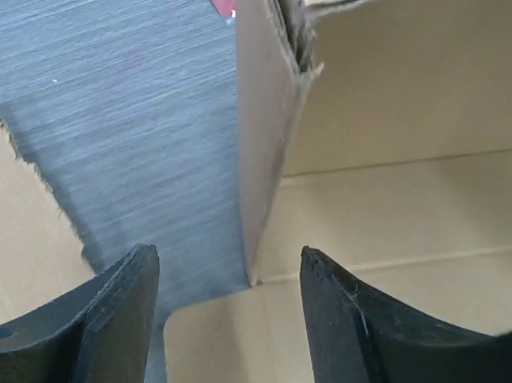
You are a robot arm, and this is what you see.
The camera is 23 cm above the table.
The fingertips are 8 cm off the table.
